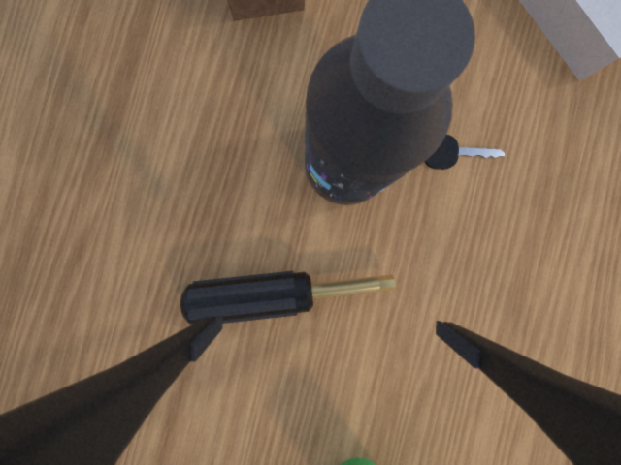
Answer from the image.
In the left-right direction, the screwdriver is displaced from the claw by 32 mm left.
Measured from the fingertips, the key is 142 mm away.
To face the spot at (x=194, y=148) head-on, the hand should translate 83 mm left and 94 mm up.
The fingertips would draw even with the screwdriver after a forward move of 34 mm.
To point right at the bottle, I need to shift 11 mm right and 80 mm up.
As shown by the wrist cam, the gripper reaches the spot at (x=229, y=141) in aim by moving up.
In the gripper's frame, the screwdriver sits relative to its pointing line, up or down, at 6 mm up.
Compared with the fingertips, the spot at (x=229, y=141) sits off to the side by 61 mm left.
